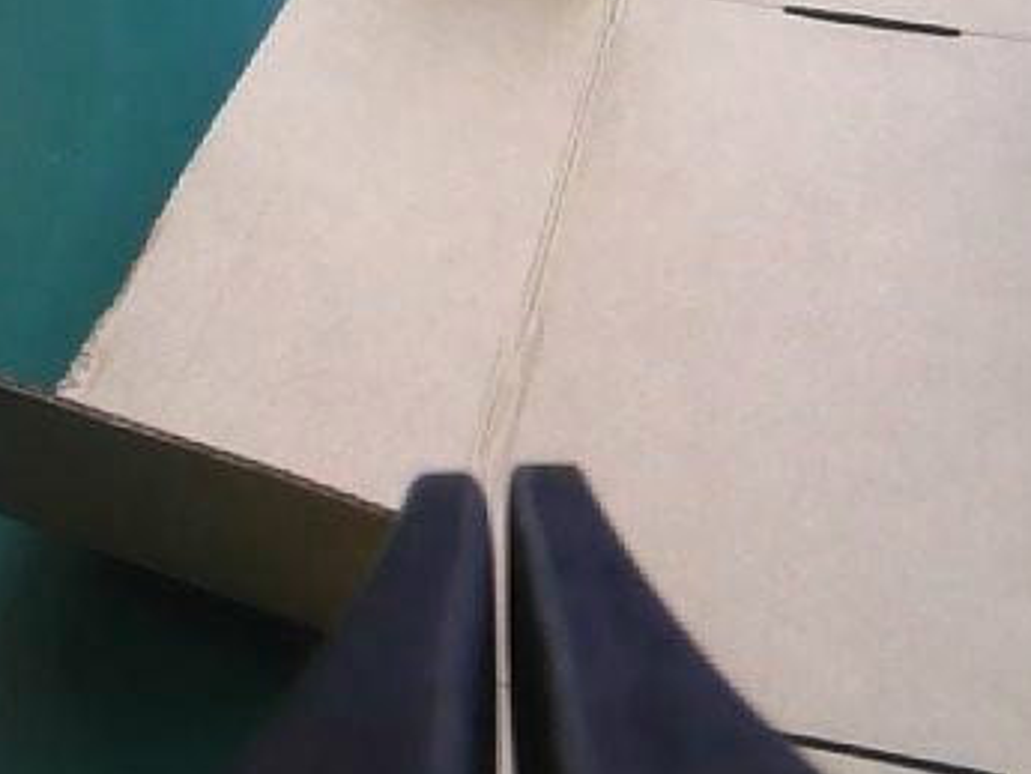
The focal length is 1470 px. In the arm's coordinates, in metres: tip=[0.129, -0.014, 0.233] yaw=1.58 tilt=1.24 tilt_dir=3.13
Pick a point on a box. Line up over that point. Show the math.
Box: pixel (990, 354)
Where the gripper would land: below the picture
Gap right in the picture ≈ 0.139 m
Gap up in the picture ≈ 0.190 m
Picture right, in the arm's axes = (cos(yaw), sin(yaw)) = (cos(1.58), sin(1.58)) = (-0.009, 1.000)
Picture up, in the arm's axes = (-sin(yaw), cos(yaw)) = (-1.000, -0.009)
Move = gap right × picture right + gap up × picture up = 0.139 × (-0.009, 1.000) + 0.190 × (-1.000, -0.009) = (-0.191, 0.137) m
Goal = tip + move = (0.129, -0.014) + (-0.191, 0.137) = (-0.062, 0.123) m
Distance to move = √((-0.191)² + 0.137²) = 0.235 m
Lined up before the move (within 0.02 m)? 0.235 ≥ 0.02, so no
